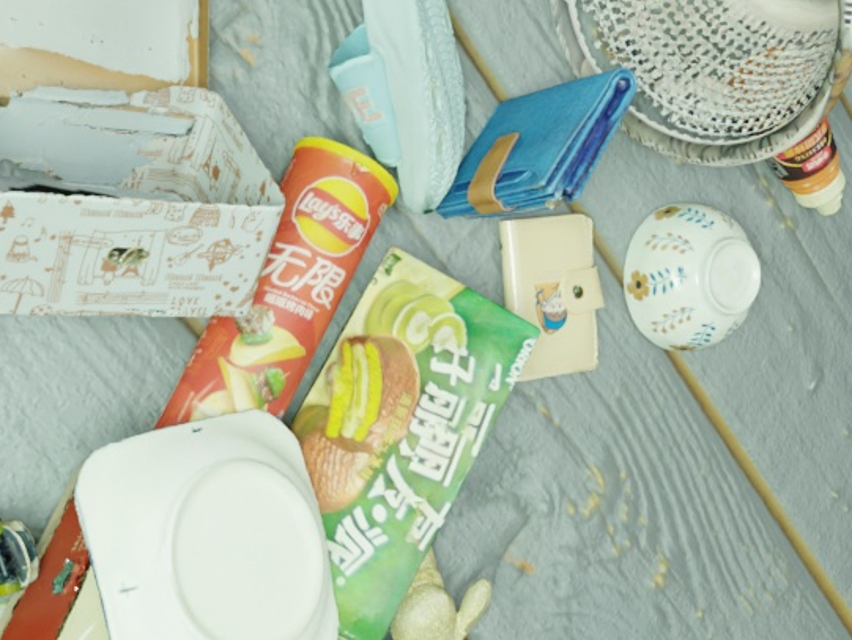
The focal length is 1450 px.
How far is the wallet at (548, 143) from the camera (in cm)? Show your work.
Endpoints: (437, 213), (634, 75)
Actual size: about 15.8 cm
Apparent size = sqrt((634 - 437)^2 + (213 - 75)^2) = 241 px
Depth = focal length * actual size / apparent size = 1450 * 15.8 / 241 = 95.1 cm
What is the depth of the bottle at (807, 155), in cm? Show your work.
Endpoints: (844, 61), (837, 213)
Actual size: about 11.9 cm
Apparent size = sqrt((844 - 837)^2 + (213 - 61)^2) = 152 px
Depth = focal length * actual size / apparent size = 1450 * 11.9 / 152 = 113.5 cm
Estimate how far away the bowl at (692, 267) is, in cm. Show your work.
Endpoints: (692, 203), (692, 350)
Actual size: about 11.1 cm
Apparent size = 350 - 203 = 147 px
Depth = focal length * actual size / apparent size = 1450 * 11.1 / 147 = 109.5 cm
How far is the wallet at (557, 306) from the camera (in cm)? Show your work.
Endpoints: (540, 216), (562, 375)
Actual size: about 11.6 cm
Apparent size = sqrt((562 - 540)^2 + (375 - 216)^2) = 161 px
Depth = focal length * actual size / apparent size = 1450 * 11.6 / 161 = 104.5 cm
